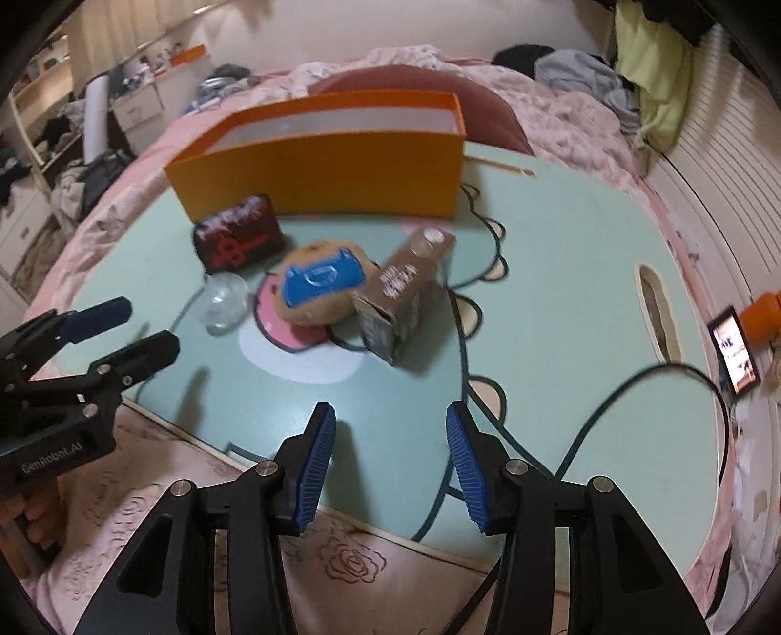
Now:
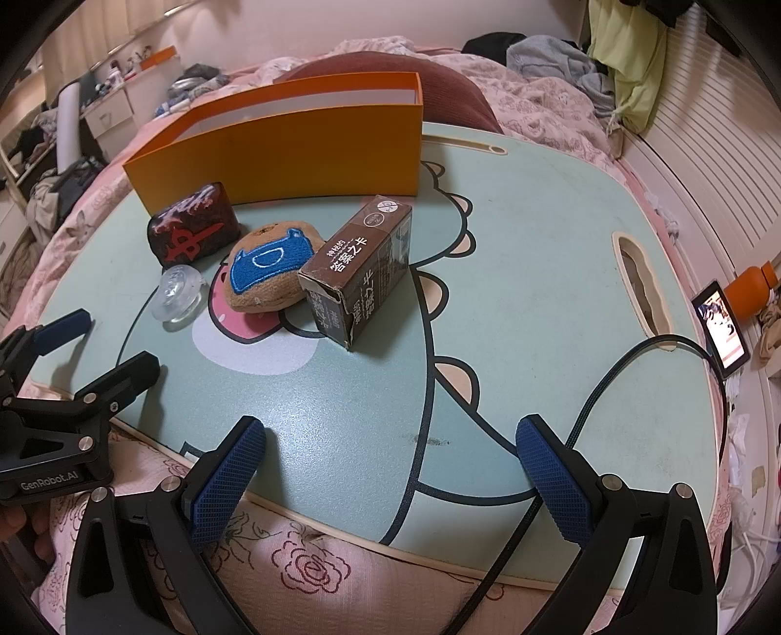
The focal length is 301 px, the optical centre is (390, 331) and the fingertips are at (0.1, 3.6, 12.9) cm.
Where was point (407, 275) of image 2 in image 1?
[445, 298]
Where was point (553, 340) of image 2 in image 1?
[574, 363]
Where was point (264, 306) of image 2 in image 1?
[315, 320]
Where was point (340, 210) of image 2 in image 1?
[383, 231]
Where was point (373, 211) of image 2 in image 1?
[421, 240]
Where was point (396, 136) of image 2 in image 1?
[437, 163]
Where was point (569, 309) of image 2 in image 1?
[590, 335]
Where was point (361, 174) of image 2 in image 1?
[402, 196]
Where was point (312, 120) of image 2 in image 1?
[357, 141]
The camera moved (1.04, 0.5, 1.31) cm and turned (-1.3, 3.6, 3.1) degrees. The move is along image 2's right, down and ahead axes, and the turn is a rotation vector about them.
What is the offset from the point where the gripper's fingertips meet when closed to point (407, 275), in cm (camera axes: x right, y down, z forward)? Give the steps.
In image 1: (445, 298)
Lens distortion: small
Without the rotation = (445, 298) rotated by (1.3, -3.6, -3.1) degrees = (424, 289)
Shift in x = 424 - 407 = 17 px
Pixels from centre = 424 - 390 = 34 px
Depth = (focal length * move right - pixels from centre * move ahead) / shift = (301 * 1.04 - 34 * 1.31) / 17 = (313.04 - 44.54) / 17 = 268.5 / 17 = 15.8 cm
Right of the camera = (x - centre x) * depth / focal length = (407 - 390) * 15.8 / 301 = 0.9 cm
Down from the camera = (y - centre y) * depth / focal length = (275 - 331) * 15.8 / 301 = -2.9 cm
From the fingertips = (right, down, depth) - fingertips = (0.9, -2.9, 15.8) - (0.1, 3.6, 12.9) = (0.8, -6.5, 2.9) cm
Between the fingers? no
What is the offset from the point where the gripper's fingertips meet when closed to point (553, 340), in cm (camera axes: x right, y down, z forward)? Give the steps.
In image 1: (574, 363)
Lens distortion: too large to triangulate
Depth ≈ 13.3 cm
Right of the camera ≈ 8.0 cm
Down from the camera ≈ 0.4 cm
From the fingertips = (right, down, depth) - fingertips = (8.0, 0.4, 13.3) - (0.1, 3.6, 12.9) = (7.9, -3.2, 0.4) cm
Between the fingers? no
